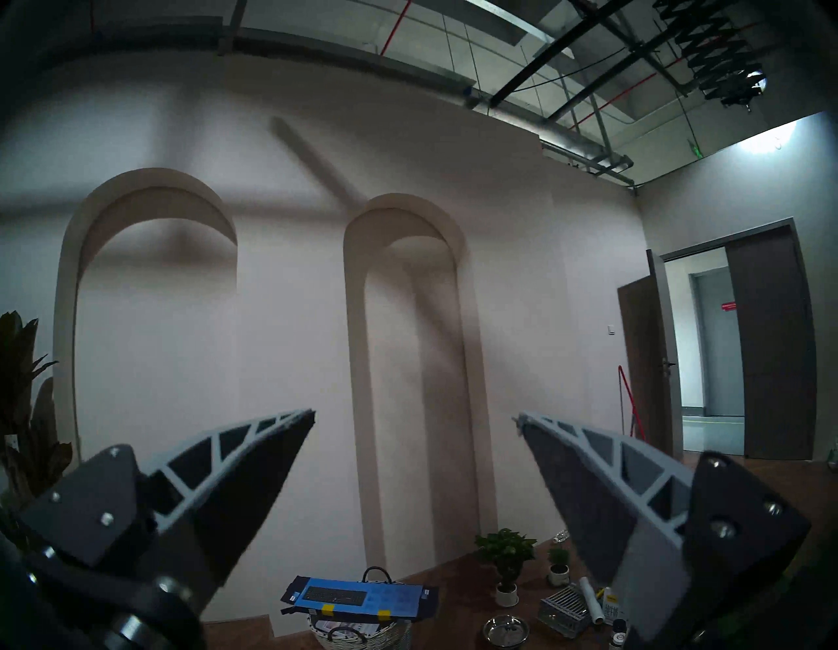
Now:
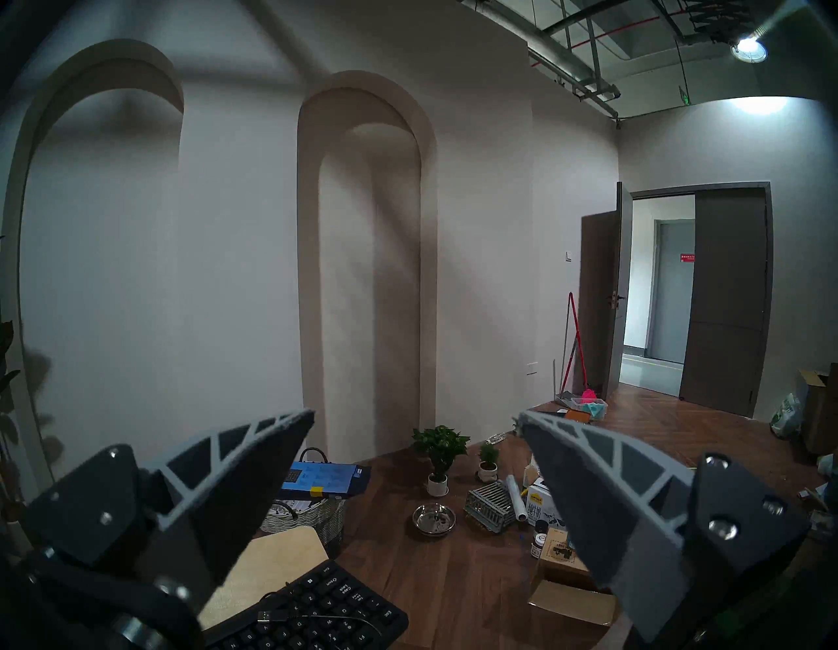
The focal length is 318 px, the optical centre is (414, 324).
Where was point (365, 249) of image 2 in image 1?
[411, 353]
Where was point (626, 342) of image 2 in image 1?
[684, 404]
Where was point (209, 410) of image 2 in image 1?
[269, 528]
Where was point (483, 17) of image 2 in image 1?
[495, 120]
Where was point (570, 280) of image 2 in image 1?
[616, 353]
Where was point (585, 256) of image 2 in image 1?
[628, 326]
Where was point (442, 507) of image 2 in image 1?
[513, 619]
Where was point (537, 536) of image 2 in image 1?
[615, 636]
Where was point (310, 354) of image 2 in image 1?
[365, 464]
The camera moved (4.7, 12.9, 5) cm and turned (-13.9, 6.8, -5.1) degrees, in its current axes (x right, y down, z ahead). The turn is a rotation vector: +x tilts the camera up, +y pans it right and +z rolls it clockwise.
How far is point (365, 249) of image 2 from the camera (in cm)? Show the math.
Match in image 1: (411, 353)
Lens distortion: small
Without the rotation = (411, 353) rotated by (13.9, -6.8, 5.1) degrees = (374, 273)
Shift in y = 273 - 249 = 24 px
Pixels from centre = 273 - 324 = -51 px
Depth = (focal length × move down - pixels from centre × move ahead) / shift = (318 × 12.9 - (-51) × 5) / 24 = (4102.2 - (-255)) / 24 = 4357.2 / 24 = 181.5 cm
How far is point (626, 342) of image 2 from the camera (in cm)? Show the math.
Match in image 1: (684, 404)
Lens distortion: too large to triangulate
Depth by eye ≈ 492.9 cm
